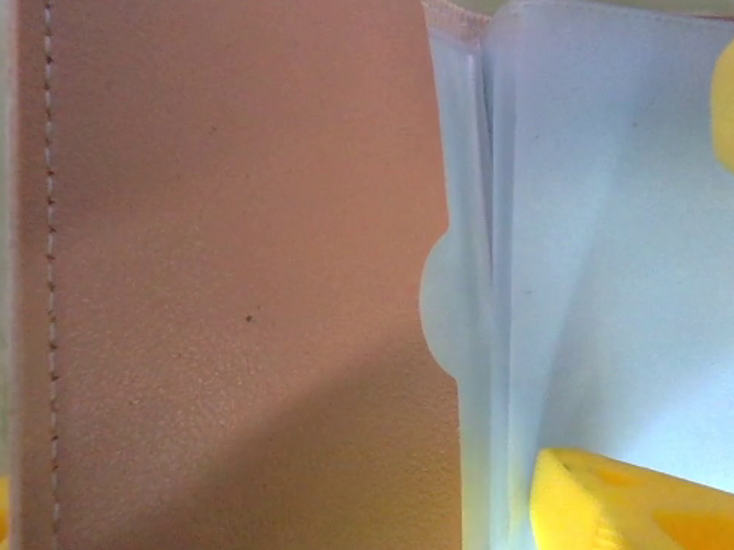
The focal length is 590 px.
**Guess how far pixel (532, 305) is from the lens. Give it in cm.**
9.6 centimetres

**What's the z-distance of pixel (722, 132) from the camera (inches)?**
2.9 inches

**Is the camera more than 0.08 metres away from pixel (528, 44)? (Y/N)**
Y

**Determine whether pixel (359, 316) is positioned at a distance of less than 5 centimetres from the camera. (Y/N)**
N

